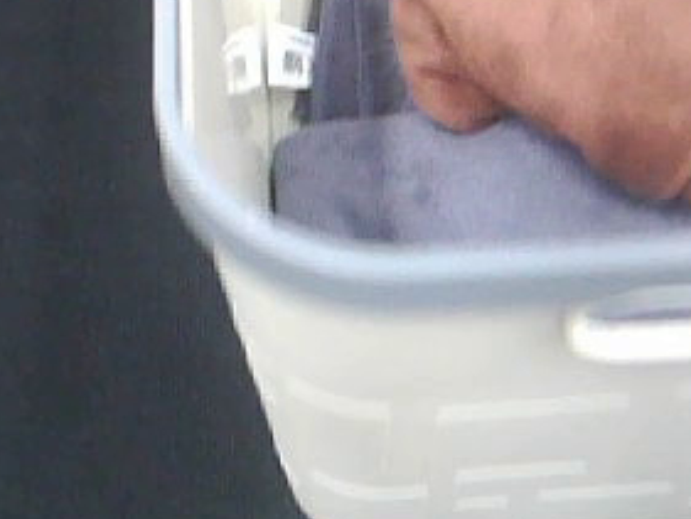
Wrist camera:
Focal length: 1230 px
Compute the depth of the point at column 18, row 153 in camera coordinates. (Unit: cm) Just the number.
50.2
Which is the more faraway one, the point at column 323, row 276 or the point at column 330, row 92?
point at column 330, row 92
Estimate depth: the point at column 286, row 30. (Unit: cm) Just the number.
50.7
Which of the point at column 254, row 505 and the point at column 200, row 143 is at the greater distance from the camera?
point at column 254, row 505
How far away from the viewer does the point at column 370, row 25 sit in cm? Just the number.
48.7
